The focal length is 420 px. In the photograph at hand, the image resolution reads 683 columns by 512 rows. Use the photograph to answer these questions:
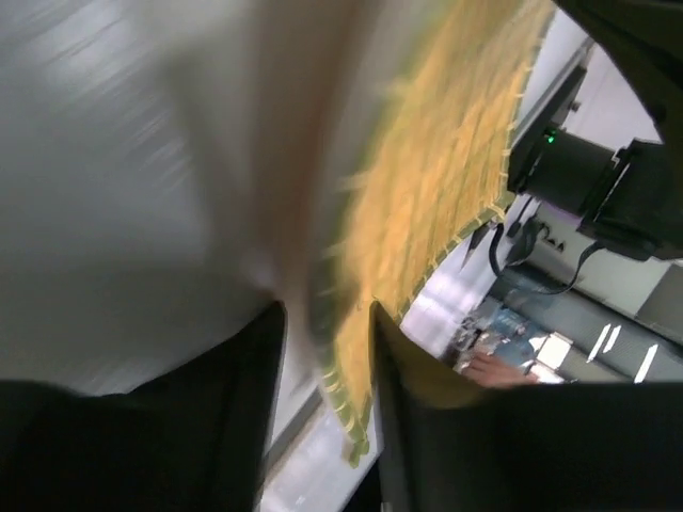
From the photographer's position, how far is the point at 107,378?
0.311 feet

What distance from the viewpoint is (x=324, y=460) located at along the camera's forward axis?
338mm

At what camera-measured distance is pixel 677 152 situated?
0.146 m

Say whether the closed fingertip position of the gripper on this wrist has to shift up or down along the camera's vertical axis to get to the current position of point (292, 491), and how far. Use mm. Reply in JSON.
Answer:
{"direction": "down", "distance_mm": 150}

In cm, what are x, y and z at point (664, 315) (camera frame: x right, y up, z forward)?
(66.7, -11.4, 85.6)

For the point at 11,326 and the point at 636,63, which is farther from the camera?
the point at 636,63

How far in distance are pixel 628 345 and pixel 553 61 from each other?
484.0cm

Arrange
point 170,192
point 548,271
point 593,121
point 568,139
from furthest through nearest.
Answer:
point 548,271 → point 593,121 → point 568,139 → point 170,192

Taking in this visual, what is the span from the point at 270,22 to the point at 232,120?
0.066ft

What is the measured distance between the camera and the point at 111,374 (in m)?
0.095

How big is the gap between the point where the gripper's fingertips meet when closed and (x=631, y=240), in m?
0.299

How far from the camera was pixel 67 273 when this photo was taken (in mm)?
73

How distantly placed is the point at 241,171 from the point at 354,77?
0.043 metres

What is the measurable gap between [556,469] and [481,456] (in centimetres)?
1.0

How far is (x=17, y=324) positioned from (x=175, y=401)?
0.107 feet

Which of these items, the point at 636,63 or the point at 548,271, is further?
the point at 548,271

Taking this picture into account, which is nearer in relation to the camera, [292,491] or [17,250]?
[17,250]

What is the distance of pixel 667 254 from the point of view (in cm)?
32.5

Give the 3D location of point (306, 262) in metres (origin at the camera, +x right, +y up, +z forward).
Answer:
(-0.012, -0.001, 0.145)

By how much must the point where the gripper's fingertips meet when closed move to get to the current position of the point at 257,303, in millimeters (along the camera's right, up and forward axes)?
(-21, 3, -16)

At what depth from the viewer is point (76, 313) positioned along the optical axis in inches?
3.11

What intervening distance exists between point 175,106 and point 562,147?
36.2cm

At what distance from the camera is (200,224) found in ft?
0.309

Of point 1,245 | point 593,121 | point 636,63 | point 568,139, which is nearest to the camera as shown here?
point 1,245

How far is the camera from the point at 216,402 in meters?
0.072

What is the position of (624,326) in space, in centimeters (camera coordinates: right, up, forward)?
(281.7, -66.6, 412.6)

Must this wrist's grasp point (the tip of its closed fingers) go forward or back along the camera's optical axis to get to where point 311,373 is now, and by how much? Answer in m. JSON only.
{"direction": "forward", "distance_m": 0.066}
